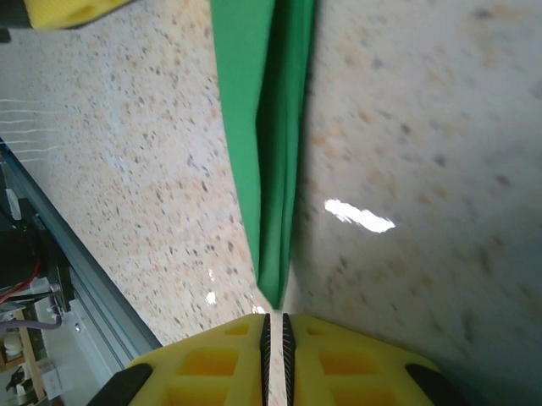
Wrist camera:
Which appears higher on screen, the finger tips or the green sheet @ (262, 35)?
The green sheet @ (262, 35).
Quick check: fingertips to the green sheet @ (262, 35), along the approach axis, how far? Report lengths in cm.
1.7 cm.
